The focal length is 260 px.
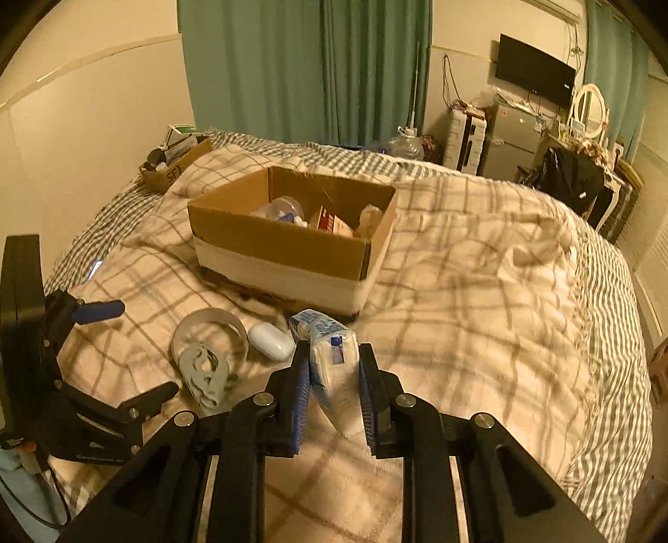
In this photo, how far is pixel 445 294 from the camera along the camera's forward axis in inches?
10.96

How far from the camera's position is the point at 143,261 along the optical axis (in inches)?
11.41

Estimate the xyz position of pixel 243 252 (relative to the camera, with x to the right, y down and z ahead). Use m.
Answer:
(-0.096, -0.020, 0.266)

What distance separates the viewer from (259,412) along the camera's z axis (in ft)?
0.221

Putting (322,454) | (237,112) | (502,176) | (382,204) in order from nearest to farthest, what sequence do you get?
(322,454)
(382,204)
(237,112)
(502,176)

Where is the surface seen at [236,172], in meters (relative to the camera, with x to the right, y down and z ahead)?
(-0.200, -0.204, 0.487)

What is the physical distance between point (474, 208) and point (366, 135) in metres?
2.225

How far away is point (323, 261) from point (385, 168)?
0.437 meters

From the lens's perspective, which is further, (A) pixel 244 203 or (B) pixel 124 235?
(B) pixel 124 235

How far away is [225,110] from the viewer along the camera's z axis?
1.062 m

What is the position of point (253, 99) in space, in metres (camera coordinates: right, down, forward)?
(-0.465, -1.002, 1.231)

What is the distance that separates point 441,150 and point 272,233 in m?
2.115

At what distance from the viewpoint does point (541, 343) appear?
18.4 centimetres

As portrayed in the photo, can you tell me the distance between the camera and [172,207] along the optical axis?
0.429 metres

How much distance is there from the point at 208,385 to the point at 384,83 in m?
2.490

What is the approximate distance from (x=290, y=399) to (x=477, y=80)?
246.9 cm

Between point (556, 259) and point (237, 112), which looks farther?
point (237, 112)

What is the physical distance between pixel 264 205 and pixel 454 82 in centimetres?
219.5

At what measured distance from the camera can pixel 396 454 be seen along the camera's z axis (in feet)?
0.201

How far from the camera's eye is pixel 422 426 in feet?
0.199

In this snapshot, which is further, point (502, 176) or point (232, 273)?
point (502, 176)

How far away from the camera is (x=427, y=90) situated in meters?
1.761

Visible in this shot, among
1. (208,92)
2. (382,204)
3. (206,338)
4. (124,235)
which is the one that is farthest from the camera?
(208,92)
